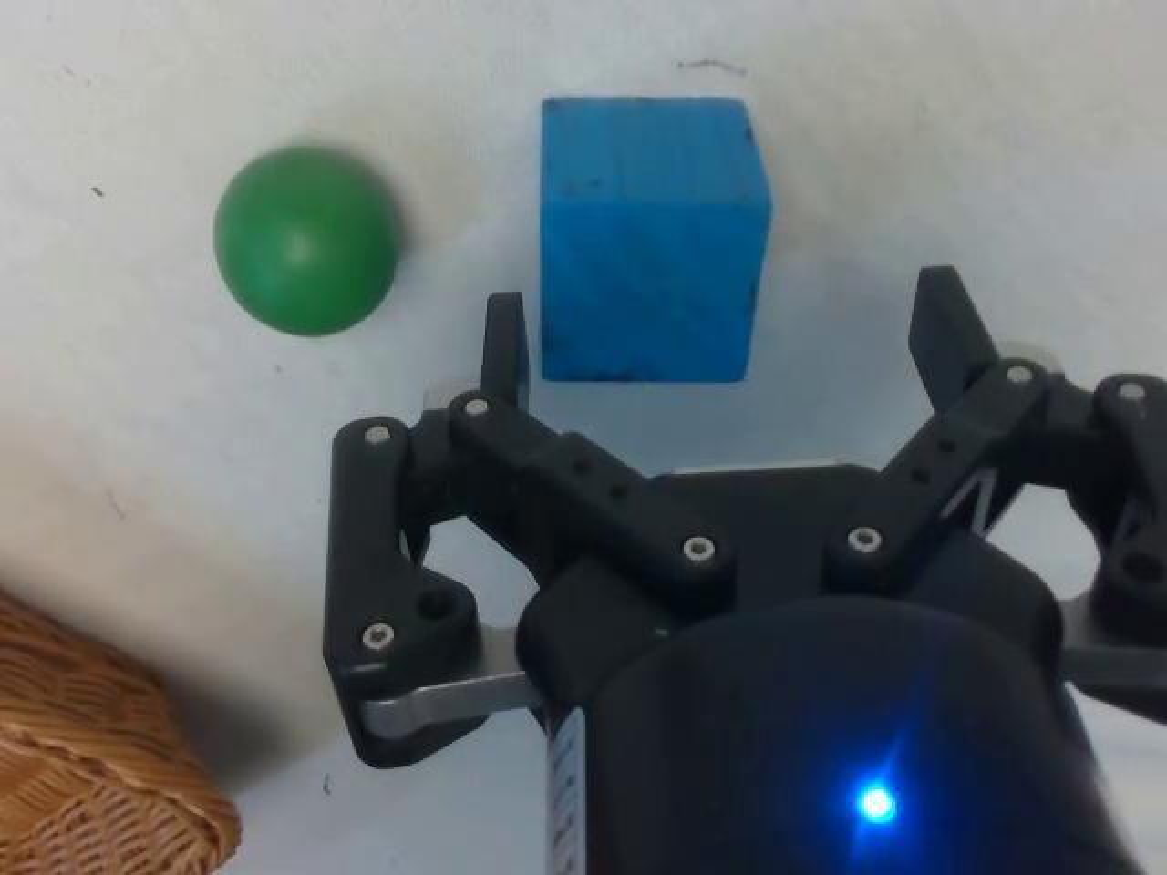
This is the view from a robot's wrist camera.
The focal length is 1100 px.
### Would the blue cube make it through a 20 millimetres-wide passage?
Nope

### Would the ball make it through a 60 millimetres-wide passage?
Yep

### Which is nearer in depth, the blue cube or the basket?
blue cube

